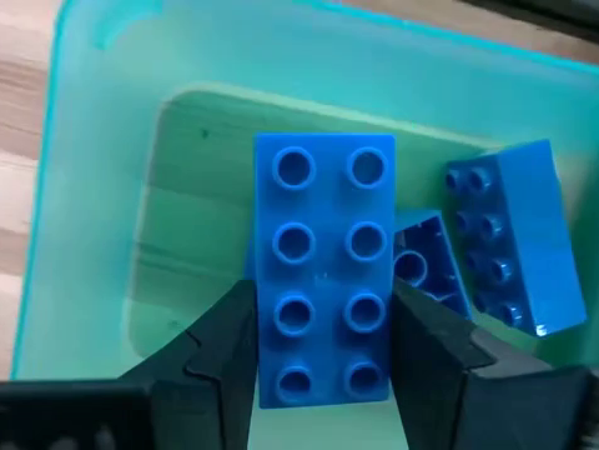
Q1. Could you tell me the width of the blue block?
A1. 31 mm

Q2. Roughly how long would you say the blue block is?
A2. 61 mm

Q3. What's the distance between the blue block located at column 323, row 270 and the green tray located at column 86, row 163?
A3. 102 mm

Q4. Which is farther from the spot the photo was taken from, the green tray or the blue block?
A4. the green tray

